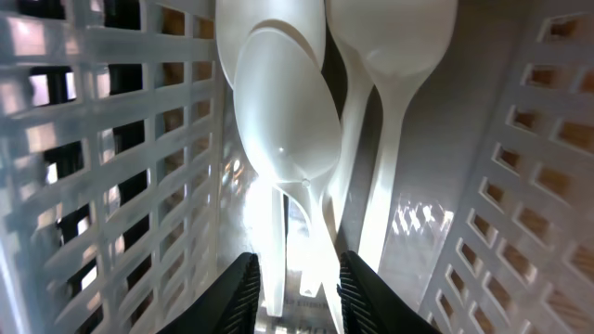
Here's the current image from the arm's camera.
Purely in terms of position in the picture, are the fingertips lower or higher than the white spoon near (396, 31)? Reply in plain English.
In the picture, the fingertips appear lower than the white spoon near (396, 31).
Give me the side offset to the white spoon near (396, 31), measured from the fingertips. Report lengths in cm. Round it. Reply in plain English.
Measured sideways from the fingers, the position of the white spoon near (396, 31) is 4 cm right.
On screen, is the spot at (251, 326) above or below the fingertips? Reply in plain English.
In the shot, the spot at (251, 326) is below the fingertips.
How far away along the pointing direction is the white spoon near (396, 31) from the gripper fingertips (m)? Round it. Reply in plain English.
The gripper's remaining advance to be level with the white spoon near (396, 31) is 0.04 m.
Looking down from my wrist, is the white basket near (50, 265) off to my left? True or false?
True.
